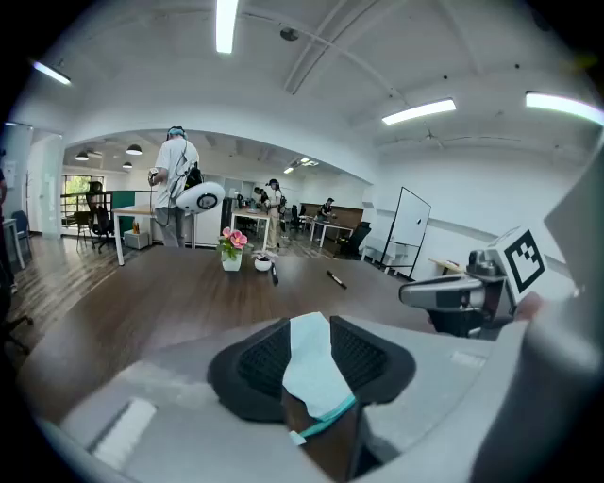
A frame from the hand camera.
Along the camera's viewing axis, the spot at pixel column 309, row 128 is 234.6 cm out.
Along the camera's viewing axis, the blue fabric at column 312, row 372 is 18.5 cm out.
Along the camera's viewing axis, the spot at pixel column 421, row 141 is 203.8 cm out.
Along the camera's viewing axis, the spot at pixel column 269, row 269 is 53.7 cm out.
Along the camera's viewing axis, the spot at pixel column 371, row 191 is 344.7 cm out.
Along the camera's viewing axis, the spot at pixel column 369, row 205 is 355.1 cm out.
